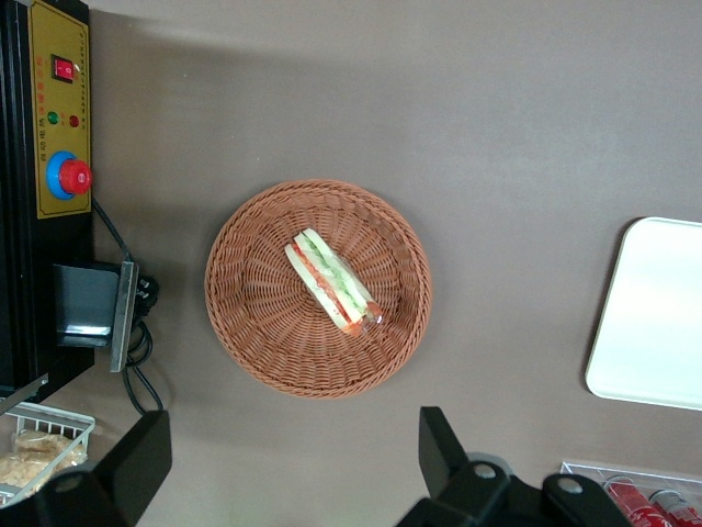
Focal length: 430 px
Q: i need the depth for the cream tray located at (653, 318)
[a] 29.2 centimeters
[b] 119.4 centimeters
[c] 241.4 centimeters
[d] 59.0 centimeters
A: d
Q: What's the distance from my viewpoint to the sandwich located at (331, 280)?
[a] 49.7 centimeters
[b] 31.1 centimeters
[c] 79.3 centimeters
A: a
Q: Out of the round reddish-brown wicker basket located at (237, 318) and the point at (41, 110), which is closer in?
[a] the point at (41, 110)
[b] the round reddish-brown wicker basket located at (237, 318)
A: a
